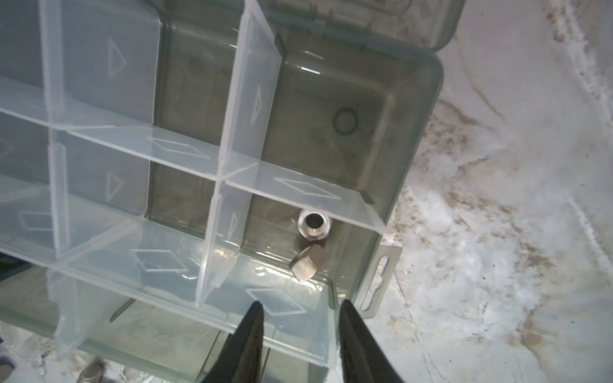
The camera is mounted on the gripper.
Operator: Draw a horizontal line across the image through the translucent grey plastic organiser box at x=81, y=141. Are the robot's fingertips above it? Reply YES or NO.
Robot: NO
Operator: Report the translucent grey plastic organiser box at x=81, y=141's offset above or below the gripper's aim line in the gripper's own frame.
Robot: 62 mm up
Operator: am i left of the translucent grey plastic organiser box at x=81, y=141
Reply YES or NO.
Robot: NO
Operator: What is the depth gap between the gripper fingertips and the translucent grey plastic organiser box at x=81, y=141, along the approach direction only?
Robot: 37 mm
